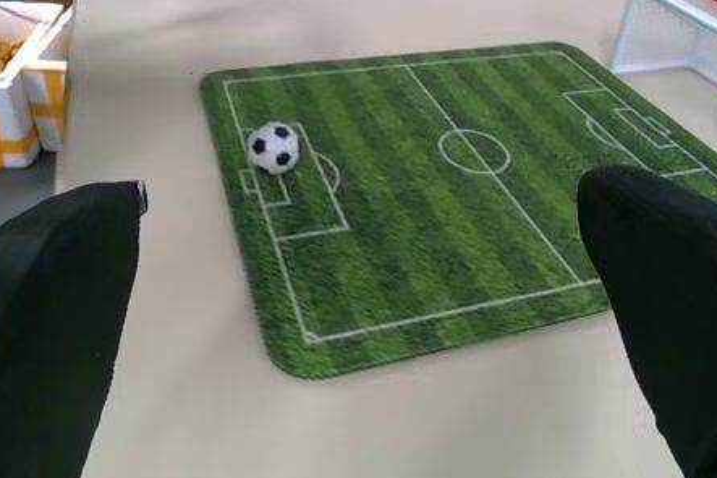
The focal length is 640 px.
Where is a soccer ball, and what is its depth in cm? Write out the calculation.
Location: (274, 151)
Edge pixels: (273, 122), (273, 174)
Apparent size = 174 − 122 = 52 px
True size ≈ 2.1 cm
Depth = focal length × true size / apparent size = 640 × 2.1 / 52 = 25.8 cm
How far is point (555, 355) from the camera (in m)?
0.199
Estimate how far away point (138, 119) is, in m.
0.295
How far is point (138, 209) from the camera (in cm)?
9.6
